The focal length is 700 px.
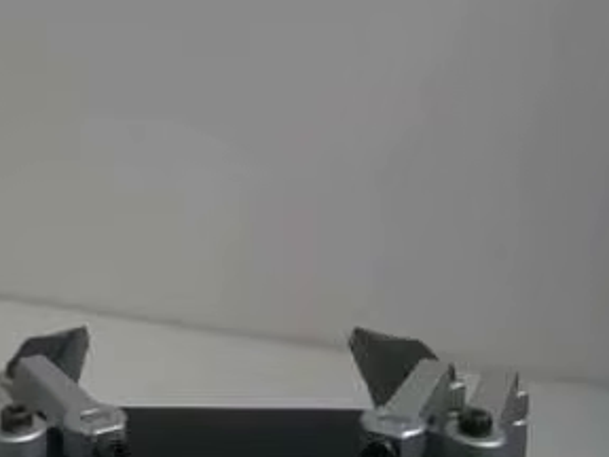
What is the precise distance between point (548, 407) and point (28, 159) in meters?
0.461

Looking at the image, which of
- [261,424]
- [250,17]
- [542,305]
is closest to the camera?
[261,424]

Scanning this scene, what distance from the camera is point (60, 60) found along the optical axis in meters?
0.563

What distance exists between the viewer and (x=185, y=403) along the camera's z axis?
1.574 ft

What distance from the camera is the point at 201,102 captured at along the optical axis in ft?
1.859

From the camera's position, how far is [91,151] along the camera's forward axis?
1.904ft

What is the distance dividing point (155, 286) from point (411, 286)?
21.7 cm

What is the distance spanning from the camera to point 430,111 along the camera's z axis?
1.848 ft

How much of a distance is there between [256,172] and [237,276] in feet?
0.303

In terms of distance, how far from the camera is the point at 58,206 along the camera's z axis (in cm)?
59.5

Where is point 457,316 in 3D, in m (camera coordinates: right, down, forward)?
(0.122, 0.071, 0.610)

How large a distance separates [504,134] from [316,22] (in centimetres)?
16.9

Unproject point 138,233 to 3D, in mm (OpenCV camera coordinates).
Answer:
(-145, 5, 598)

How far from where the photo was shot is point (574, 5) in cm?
54.0

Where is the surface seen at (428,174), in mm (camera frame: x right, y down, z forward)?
(95, -44, 578)

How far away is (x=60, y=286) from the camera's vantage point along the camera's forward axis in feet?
2.016

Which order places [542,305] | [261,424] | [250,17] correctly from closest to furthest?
[261,424] → [250,17] → [542,305]

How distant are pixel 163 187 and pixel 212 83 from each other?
0.097 m

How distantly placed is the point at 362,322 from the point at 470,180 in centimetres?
14.7

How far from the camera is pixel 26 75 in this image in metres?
0.567

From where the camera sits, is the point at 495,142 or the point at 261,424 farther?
the point at 495,142

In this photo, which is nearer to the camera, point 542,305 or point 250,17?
point 250,17
